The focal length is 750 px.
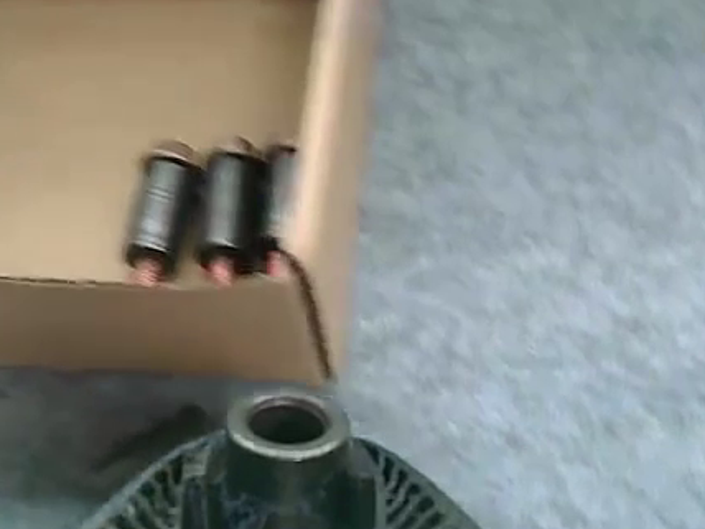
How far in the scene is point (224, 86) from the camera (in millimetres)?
290

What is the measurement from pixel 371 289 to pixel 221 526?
13.1cm

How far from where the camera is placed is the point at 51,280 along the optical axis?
0.170 m

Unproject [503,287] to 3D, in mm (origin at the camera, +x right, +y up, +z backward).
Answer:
(46, -7, -231)

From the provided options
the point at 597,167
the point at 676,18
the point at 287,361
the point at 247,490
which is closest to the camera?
the point at 247,490

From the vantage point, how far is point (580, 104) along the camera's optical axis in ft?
0.883

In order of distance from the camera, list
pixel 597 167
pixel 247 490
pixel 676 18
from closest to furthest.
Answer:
pixel 247 490, pixel 597 167, pixel 676 18

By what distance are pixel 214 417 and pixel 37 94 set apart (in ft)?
0.525

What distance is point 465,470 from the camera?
0.200 meters

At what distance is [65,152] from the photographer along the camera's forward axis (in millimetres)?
278

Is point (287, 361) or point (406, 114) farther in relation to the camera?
point (406, 114)

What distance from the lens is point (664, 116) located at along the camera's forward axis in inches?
10.36

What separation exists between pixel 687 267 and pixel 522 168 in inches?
2.41

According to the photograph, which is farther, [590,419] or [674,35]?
[674,35]

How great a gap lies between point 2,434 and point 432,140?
0.549 feet

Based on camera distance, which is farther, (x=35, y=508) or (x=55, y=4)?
(x=55, y=4)

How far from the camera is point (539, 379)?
0.213 m

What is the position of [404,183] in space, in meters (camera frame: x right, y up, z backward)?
(0.018, 0.027, -0.256)

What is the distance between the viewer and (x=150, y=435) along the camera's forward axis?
0.202 metres

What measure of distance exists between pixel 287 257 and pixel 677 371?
0.119m

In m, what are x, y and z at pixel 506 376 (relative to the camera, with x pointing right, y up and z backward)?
(0.044, -0.032, -0.215)

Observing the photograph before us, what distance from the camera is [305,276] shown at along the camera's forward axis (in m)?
0.167

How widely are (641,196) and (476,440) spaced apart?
0.100 metres
